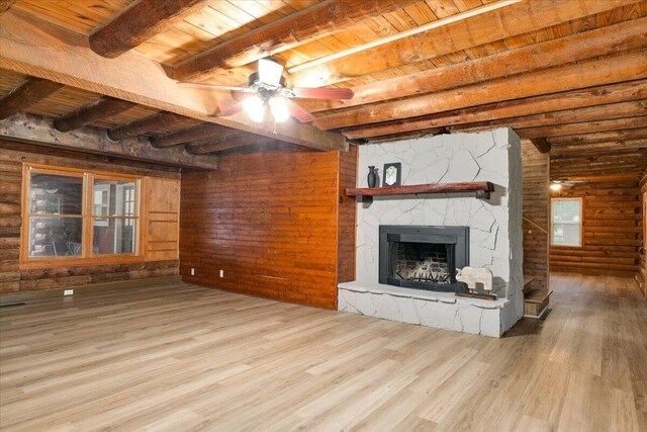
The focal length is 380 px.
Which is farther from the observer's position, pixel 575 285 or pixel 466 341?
pixel 575 285

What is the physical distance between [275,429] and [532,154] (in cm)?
632

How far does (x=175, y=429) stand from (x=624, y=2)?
3613 millimetres

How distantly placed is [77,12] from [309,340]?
3.47m

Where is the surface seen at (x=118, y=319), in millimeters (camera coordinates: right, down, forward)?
(-2647, 1333, 4938)

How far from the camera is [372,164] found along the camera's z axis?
587cm

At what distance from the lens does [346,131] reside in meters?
5.30

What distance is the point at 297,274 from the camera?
603 centimetres

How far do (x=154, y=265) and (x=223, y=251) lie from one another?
1.68 meters

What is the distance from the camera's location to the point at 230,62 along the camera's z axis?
9.45 ft

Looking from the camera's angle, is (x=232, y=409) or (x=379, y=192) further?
(x=379, y=192)

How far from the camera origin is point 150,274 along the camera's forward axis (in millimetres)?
7652

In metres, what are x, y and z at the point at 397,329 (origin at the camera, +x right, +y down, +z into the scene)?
(0.90, 1.37, 4.62)

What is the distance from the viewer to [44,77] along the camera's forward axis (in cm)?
279

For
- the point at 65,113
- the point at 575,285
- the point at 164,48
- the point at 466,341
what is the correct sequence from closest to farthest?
the point at 164,48, the point at 466,341, the point at 65,113, the point at 575,285

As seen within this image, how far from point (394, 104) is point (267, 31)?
200 centimetres

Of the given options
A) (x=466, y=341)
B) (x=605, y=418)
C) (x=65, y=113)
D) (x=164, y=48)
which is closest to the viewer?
(x=605, y=418)

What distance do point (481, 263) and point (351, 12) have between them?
12.2 ft

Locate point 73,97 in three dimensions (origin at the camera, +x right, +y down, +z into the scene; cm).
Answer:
(-279, -132, 426)

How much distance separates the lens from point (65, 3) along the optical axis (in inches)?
93.9

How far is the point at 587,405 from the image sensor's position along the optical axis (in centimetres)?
272

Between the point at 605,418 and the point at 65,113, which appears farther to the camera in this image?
the point at 65,113

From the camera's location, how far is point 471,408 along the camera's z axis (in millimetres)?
2664
